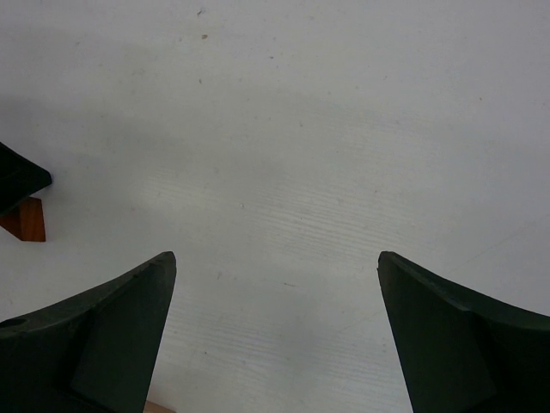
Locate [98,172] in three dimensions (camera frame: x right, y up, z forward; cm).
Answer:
(-17.4, 3.7, 31.7)

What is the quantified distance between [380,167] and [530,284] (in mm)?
163

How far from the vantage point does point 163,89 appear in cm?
32.7

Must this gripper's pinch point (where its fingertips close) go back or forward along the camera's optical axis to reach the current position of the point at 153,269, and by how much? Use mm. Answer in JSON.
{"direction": "back", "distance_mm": 23}

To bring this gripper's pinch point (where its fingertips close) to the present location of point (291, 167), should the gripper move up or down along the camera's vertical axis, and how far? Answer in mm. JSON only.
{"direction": "up", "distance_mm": 59}

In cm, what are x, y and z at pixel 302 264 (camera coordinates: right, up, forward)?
(1.8, -4.6, 29.9)

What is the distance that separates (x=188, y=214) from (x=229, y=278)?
0.069 m

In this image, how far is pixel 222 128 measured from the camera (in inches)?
12.55

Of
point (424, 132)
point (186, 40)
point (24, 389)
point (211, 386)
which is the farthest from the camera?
point (186, 40)

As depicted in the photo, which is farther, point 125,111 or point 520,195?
point 125,111

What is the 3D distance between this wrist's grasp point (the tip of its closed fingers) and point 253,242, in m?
0.156

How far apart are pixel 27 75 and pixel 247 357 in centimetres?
34.9

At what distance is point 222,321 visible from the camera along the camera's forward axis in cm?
29.5

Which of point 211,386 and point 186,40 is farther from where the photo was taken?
point 186,40

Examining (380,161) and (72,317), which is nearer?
(72,317)

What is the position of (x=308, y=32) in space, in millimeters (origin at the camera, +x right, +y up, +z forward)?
(26, 176, 329)

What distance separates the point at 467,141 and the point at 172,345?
0.322 m

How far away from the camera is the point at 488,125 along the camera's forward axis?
0.310 metres

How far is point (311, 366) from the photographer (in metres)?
0.287

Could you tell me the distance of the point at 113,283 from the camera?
0.108 metres

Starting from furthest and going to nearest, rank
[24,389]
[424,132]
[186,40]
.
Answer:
[186,40] → [424,132] → [24,389]

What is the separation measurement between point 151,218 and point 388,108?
24.2cm

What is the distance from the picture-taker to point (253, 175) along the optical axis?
31.1 centimetres

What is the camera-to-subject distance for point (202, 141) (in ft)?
1.042

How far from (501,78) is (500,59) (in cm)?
1.9

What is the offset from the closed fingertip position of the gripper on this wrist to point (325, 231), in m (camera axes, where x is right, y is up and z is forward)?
(0.040, 0.001, 0.152)

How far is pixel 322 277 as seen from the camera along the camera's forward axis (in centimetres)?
29.7
